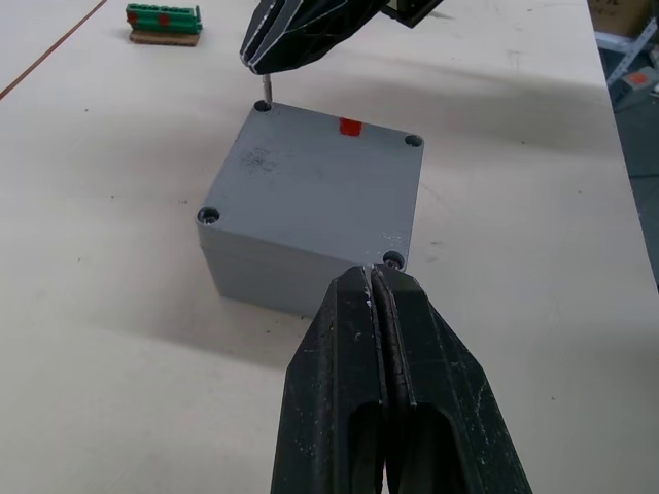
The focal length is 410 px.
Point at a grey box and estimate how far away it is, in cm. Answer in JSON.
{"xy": [264, 276], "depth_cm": 15.3}
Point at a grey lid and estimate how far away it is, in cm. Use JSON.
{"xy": [310, 185], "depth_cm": 14.8}
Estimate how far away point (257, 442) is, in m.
0.150
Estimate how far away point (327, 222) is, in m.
0.140
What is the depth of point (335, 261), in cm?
13.4
